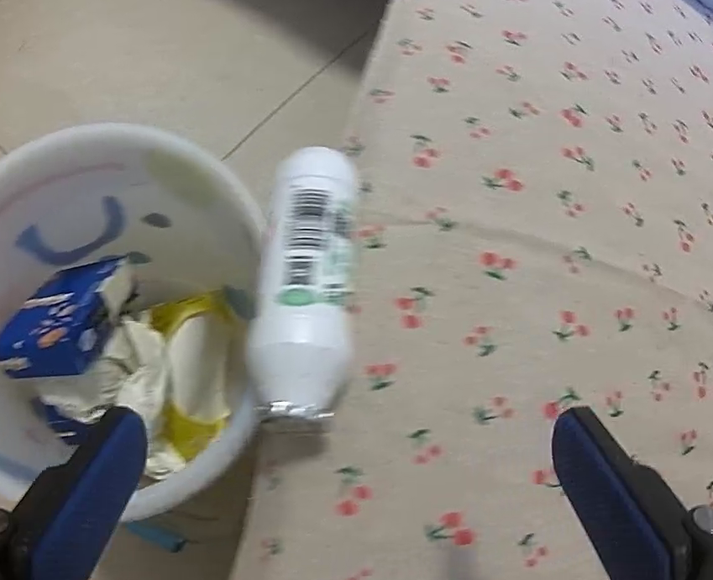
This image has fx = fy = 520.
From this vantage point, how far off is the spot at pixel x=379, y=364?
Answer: 20.3 centimetres
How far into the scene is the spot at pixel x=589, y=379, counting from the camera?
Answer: 20.4 centimetres
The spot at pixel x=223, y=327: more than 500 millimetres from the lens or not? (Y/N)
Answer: N
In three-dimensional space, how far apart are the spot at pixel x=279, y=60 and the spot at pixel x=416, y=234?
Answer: 52.3 centimetres
